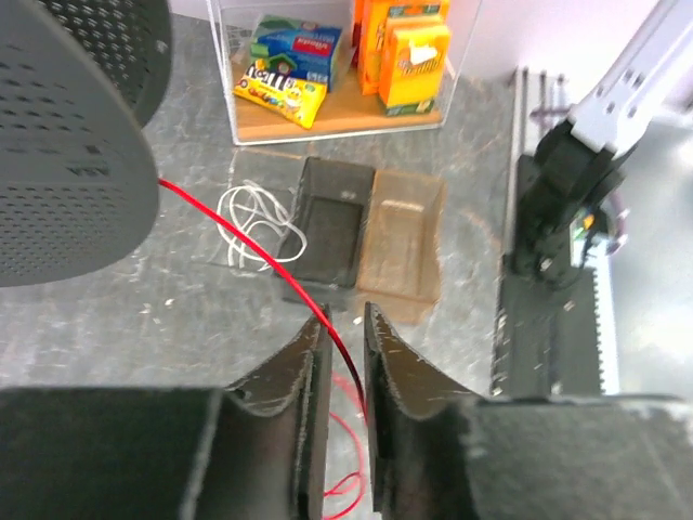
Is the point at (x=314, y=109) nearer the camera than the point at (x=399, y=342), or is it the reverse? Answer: the point at (x=399, y=342)
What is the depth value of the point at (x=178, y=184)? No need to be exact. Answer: about 54 centimetres
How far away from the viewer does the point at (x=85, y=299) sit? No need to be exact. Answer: about 45 centimetres
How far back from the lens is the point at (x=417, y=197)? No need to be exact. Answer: about 52 centimetres
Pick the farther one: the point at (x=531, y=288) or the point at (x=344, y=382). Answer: the point at (x=531, y=288)
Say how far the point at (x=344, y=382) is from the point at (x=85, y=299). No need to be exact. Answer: about 29 centimetres
